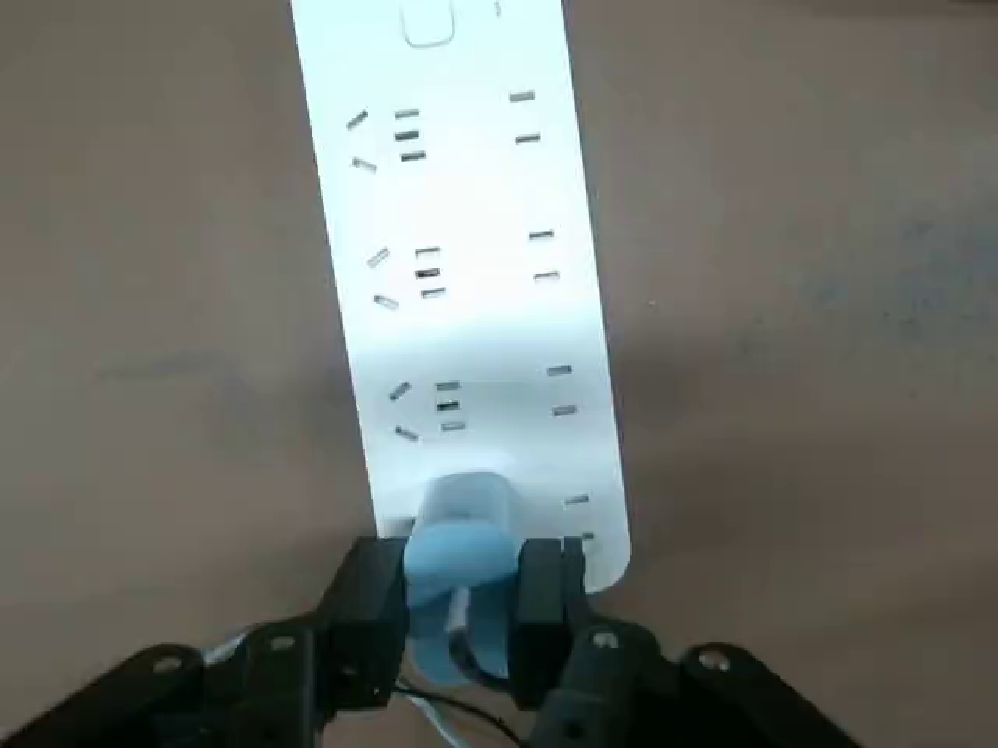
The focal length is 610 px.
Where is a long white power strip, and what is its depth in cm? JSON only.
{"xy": [442, 100], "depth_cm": 18.2}
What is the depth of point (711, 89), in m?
0.202
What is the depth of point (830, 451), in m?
0.215
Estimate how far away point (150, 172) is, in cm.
20.4
